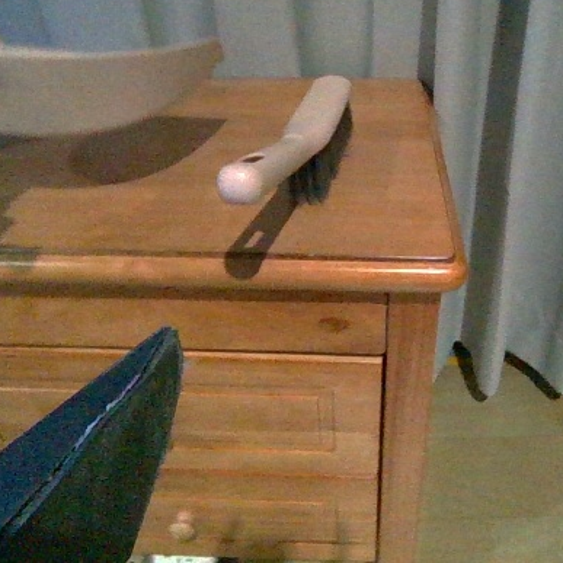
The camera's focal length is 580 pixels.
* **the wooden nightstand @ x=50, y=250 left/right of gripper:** left
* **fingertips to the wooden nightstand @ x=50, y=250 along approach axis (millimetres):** 258
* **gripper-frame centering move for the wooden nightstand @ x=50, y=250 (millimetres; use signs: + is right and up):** [-227, -148]
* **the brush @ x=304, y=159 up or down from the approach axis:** down
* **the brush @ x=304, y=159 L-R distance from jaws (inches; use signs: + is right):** -2
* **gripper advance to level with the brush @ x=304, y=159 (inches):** 11
